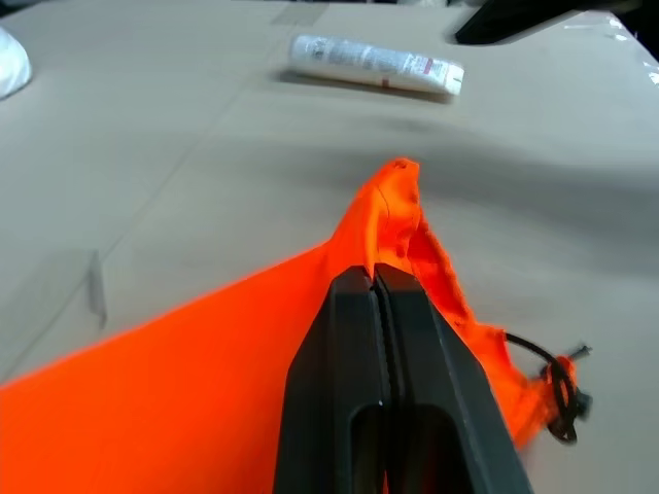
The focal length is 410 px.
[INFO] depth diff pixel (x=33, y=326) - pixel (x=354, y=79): -17.1cm.
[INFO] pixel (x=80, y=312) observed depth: 18.4cm.
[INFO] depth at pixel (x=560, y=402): 13.6cm.
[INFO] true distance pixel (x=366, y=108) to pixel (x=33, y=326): 25.8cm.
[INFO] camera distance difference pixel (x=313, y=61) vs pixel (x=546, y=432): 22.0cm.
